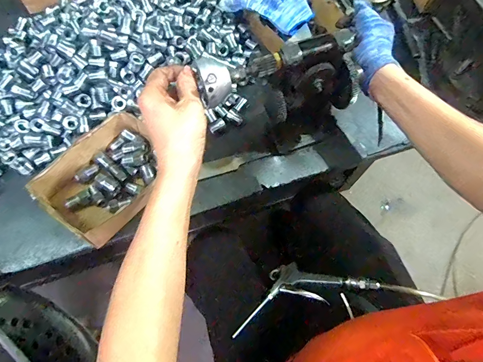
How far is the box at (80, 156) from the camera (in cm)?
45.1
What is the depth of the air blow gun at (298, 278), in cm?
54.0
